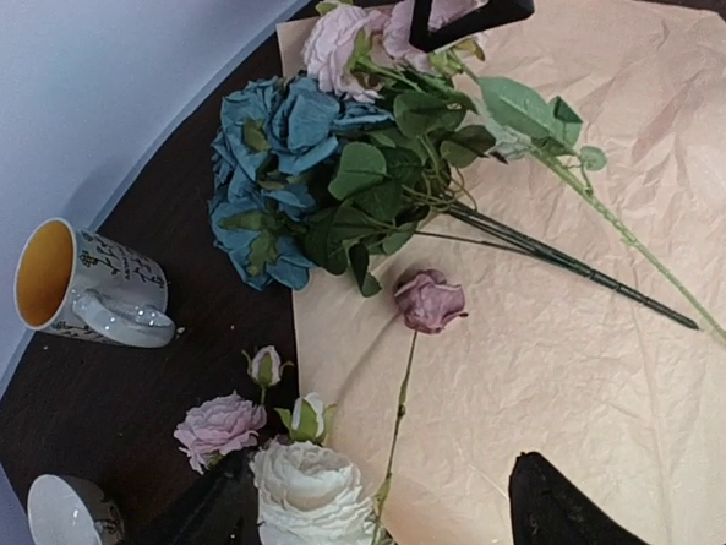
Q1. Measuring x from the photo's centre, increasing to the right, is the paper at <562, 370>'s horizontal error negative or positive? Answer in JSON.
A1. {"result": "positive"}

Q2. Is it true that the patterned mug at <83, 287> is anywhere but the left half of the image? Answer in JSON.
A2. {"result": "no"}

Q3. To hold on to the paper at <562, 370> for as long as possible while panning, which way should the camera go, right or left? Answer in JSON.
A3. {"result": "right"}

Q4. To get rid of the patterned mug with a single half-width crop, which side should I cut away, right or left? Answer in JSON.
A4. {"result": "left"}

